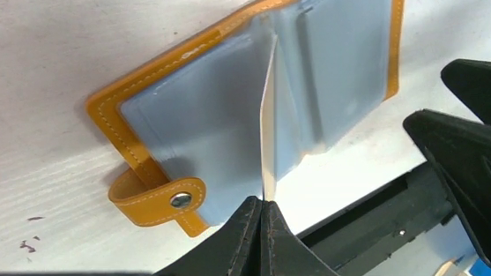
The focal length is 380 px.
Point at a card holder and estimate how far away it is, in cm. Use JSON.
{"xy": [176, 114], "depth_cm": 15.8}
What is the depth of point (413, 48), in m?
0.238
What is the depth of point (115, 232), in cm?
18.7
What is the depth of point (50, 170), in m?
0.147
